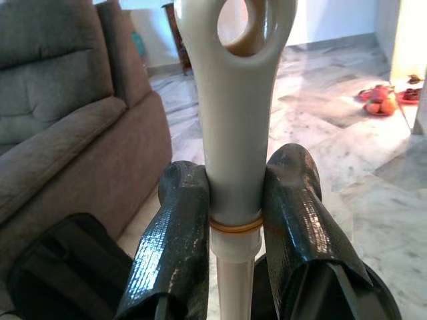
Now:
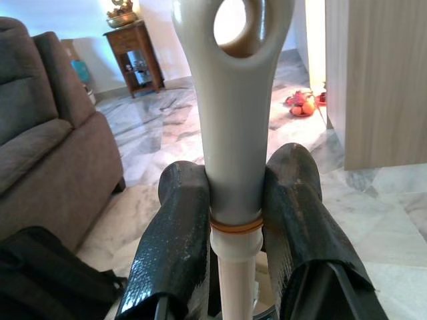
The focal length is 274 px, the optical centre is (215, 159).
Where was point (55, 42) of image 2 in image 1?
[117, 12]
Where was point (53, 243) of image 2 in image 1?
[98, 232]
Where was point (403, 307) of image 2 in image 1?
out of view
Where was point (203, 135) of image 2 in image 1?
moved
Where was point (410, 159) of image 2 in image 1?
out of view
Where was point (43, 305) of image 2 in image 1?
[85, 299]
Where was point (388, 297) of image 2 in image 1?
out of view
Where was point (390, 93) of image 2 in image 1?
out of view
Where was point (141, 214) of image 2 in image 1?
hidden
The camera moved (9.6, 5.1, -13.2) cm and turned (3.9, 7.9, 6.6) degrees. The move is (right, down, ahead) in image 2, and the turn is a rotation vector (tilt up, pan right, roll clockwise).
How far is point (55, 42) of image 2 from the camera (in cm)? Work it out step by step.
Match in image 1: (117, 12)
Lens distortion: small
Corrected for the turn = (117, 12) rotated by (-3.9, -7.9, -6.6) degrees = (60, 41)
Parallax in x = 60 - 55 = 5 px, too small to triangulate
Depth by eye ≈ 114.0 cm
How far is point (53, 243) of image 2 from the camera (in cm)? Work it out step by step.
Match in image 1: (98, 232)
Lens distortion: small
Corrected for the turn = (98, 232) rotated by (-3.9, -7.9, -6.6) degrees = (58, 275)
Parallax in y = 275 - 243 = 32 px
Pixels from centre = 275 - 159 = 116 px
Depth = (focal length · move down - pixels from centre · move ahead) / parallax = (274 · 5.1 - 116 · (-13.2)) / 32 = (1397.4 - (-1531.2)) / 32 = 2928.6 / 32 = 91.5 cm
